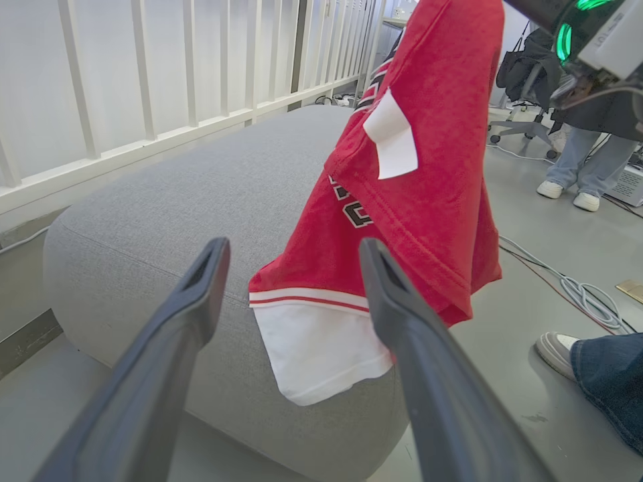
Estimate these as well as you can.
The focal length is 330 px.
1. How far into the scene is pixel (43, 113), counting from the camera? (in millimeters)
773 mm.
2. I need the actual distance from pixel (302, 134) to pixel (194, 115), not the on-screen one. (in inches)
17.5 in.
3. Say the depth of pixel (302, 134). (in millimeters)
783 mm.
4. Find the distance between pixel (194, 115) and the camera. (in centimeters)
99.8 cm.
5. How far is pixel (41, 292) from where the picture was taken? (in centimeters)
59.9 cm.
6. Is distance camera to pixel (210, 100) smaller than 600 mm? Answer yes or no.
No.
